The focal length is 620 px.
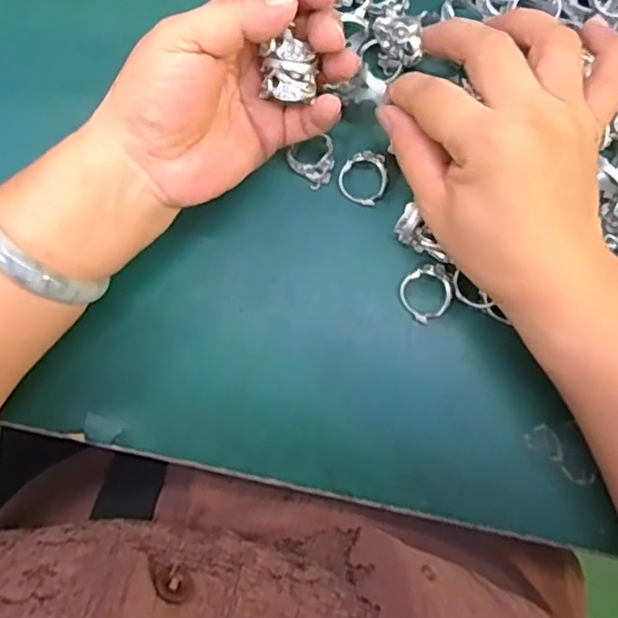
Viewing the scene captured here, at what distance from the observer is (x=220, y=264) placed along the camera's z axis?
1.044 ft

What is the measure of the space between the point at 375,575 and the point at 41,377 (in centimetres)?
17.5

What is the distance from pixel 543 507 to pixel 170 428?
17.8cm

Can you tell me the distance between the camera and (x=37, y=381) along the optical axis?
1.031 feet

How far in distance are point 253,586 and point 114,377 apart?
122mm

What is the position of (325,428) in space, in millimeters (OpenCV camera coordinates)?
(8, 51, 317)

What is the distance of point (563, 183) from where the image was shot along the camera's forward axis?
0.766 feet

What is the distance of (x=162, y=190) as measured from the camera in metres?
0.255

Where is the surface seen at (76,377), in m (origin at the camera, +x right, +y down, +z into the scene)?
(-0.113, 0.028, 0.317)

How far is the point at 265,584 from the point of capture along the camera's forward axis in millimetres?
245

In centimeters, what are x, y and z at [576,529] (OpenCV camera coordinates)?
(12.2, 9.4, 31.4)

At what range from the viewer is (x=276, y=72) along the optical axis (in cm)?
26.0

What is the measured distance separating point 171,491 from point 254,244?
0.420 feet

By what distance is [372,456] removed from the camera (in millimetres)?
315

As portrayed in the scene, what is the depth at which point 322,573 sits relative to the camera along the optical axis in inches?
10.00

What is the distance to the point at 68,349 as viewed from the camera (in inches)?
12.43
